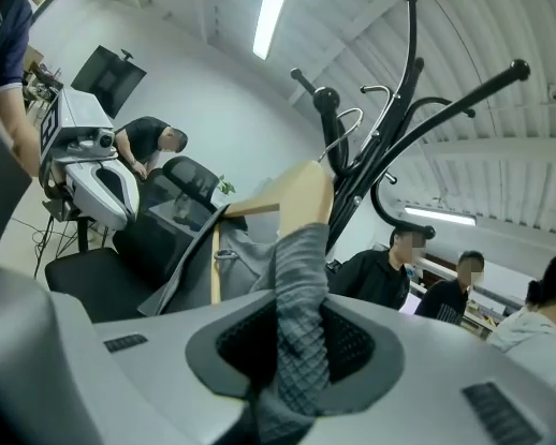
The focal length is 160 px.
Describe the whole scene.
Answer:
A wide, tilted view shows an indoor workspace with white walls, a ribbed white ceiling and strip lights. A black coat rack and a light wooden piece with grey fabric stand close to the gripper, with black chairs and a white machine to the left. Several people are around the room, including one leaning over at the left and others at the right.
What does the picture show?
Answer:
It shows a gripper's view of an office-like room with a black coat rack, grey fabric, black chairs and several people.
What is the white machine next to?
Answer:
The white machine is next to a black chair.
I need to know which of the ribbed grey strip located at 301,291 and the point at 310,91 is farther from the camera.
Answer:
Farther: the point at 310,91
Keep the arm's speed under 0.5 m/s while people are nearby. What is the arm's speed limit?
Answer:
The arm's speed must stay under 0.5 m/s.
